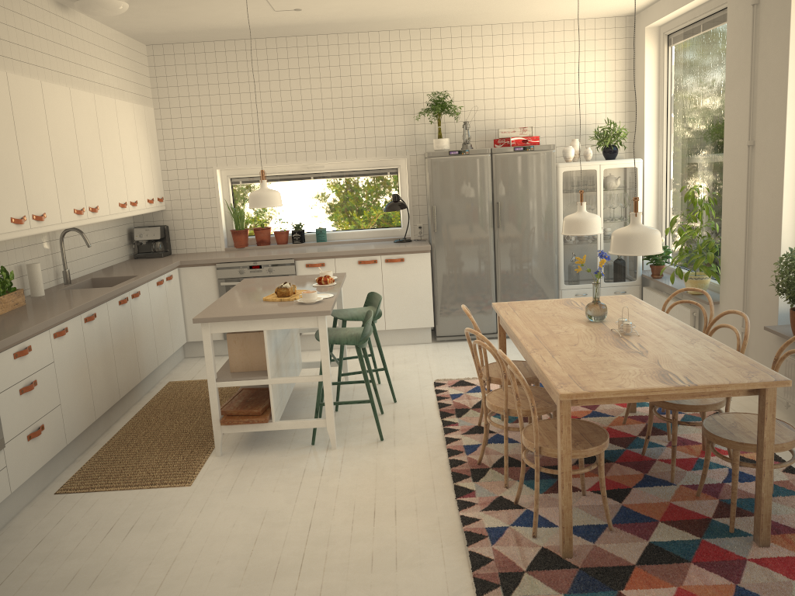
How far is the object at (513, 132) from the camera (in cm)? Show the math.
Endpoints: (498, 133), (532, 131)
Real size ≈ 31.3 cm
Apparent size = √((532 - 498)² + (133 - 131)²) = 34 px
Focal length ≈ 690 px
Distance = focal length × real size / apparent size = 690 × 31.3 / 34 = 635.2 cm
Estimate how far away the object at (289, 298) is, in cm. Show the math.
Endpoints: (263, 300), (314, 292)
Real size ≈ 33.7 cm
Apparent size = √((314 - 263)² + (300 - 292)²) = 52 px
Distance = focal length × real size / apparent size = 690 × 33.7 / 52 = 447.2 cm
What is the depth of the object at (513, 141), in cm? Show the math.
Endpoints: (493, 142), (539, 140)
Real size ≈ 42.2 cm
Apparent size = √((539 - 493)² + (142 - 140)²) = 46 px
Distance = focal length × real size / apparent size = 690 × 42.2 / 46 = 633.0 cm
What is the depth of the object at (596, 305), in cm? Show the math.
Endpoints: (585, 255), (601, 321)
Real size ≈ 36.9 cm
Apparent size = √((601 - 585)² + (321 - 255)²) = 68 px
Distance = focal length × real size / apparent size = 690 × 36.9 / 68 = 374.4 cm
